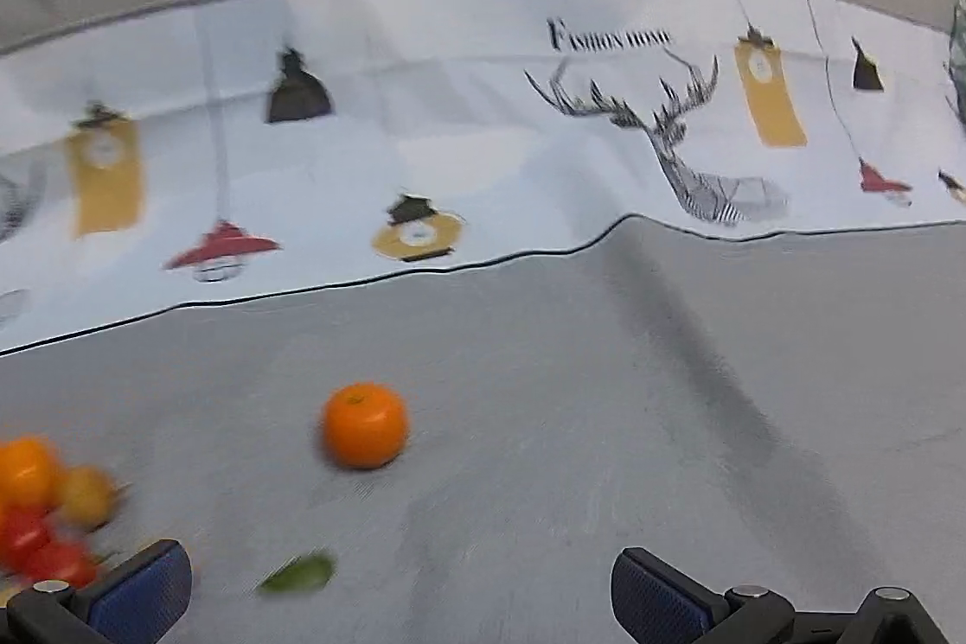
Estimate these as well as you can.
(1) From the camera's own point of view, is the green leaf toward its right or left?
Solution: left
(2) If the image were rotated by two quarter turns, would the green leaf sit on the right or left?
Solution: right
